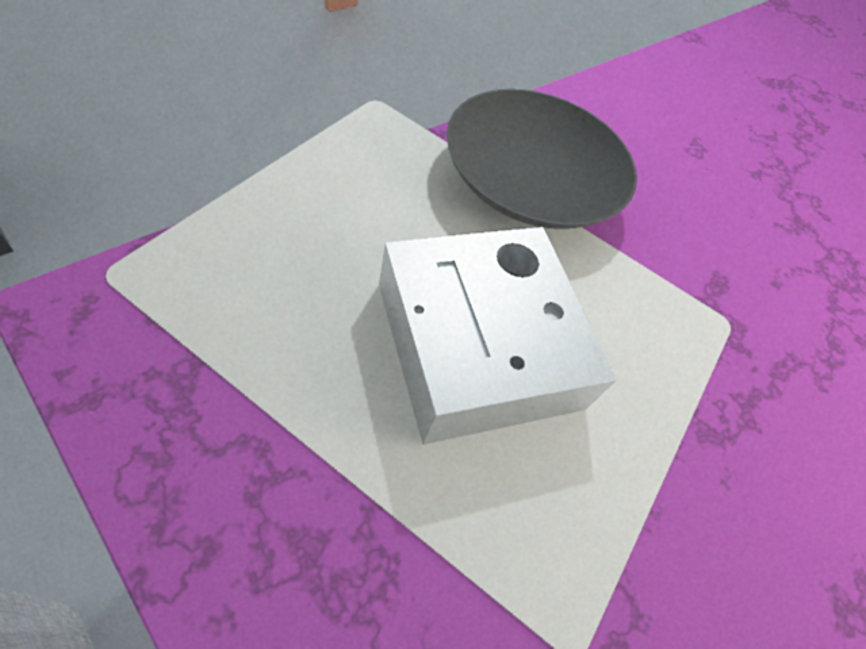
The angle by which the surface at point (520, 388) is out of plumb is 90 deg.
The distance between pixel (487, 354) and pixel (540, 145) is 31 cm.
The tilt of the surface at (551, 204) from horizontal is 1 deg.
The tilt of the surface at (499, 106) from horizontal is 53 deg.
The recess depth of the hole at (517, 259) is 4 cm.
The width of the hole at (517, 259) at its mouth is 4 cm.
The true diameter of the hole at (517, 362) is 1 cm.
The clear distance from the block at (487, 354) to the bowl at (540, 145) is 2 cm.
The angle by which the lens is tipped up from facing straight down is 34 deg.
